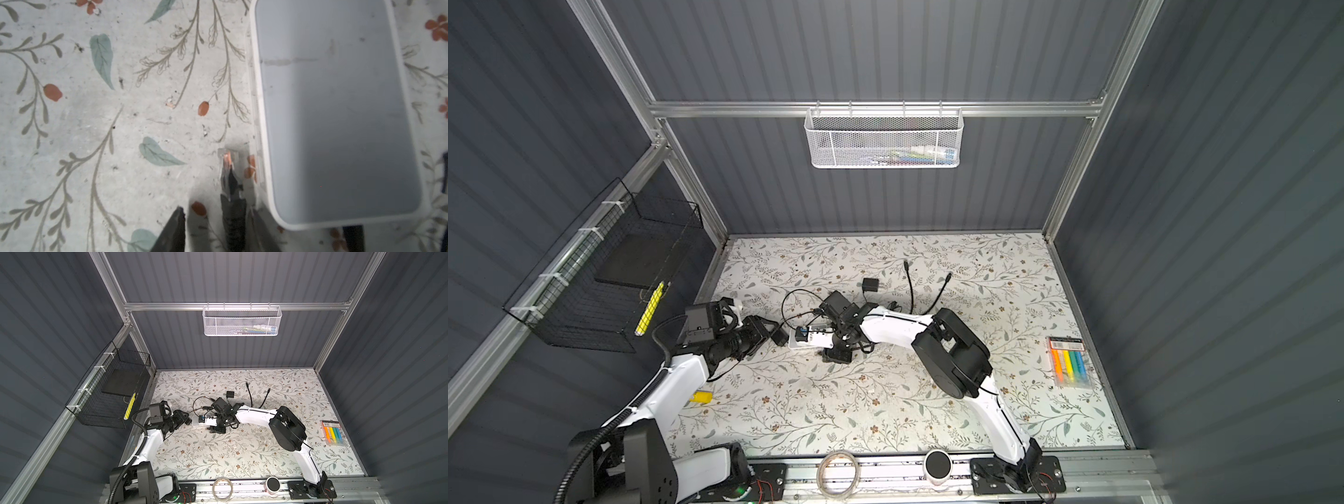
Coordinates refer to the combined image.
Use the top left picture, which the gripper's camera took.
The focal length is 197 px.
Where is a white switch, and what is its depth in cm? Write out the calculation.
Position in the image: (337, 104)
Edge pixels: (255, 114), (407, 93)
Span in the image = √((407 - 255)² + (114 - 93)²) = 153 px
Physical span ≈ 7.0 cm
Depth = focal length × physical span / span in the image = 197 × 7.0 / 153 = 9.0 cm
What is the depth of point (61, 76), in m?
0.11
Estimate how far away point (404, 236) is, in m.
0.10
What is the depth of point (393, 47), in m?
0.09
